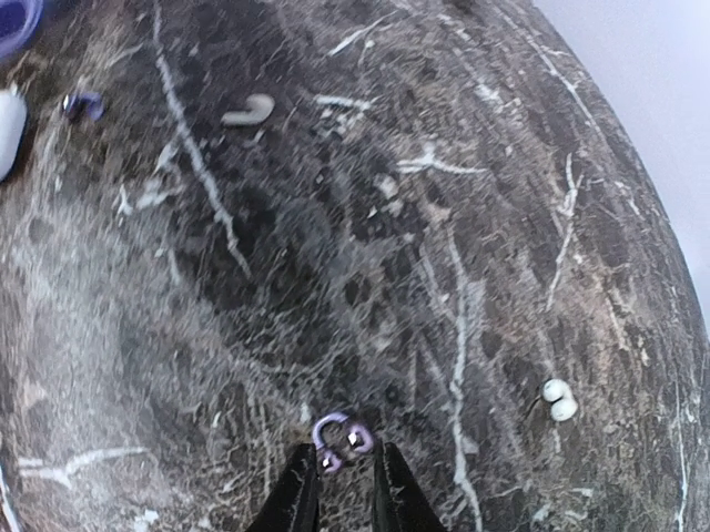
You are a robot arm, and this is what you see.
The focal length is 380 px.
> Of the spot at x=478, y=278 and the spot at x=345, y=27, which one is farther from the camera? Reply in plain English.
I'd go with the spot at x=345, y=27.
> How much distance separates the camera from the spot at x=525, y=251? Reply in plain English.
Close to 238 millimeters.
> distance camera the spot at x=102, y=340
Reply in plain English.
It's 151 millimeters away.
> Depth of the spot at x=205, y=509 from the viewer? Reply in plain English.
I'd estimate 137 millimeters.
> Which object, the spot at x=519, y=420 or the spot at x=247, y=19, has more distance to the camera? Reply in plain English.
Probably the spot at x=247, y=19.
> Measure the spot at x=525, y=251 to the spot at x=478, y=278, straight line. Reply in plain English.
Just about 49 millimeters.
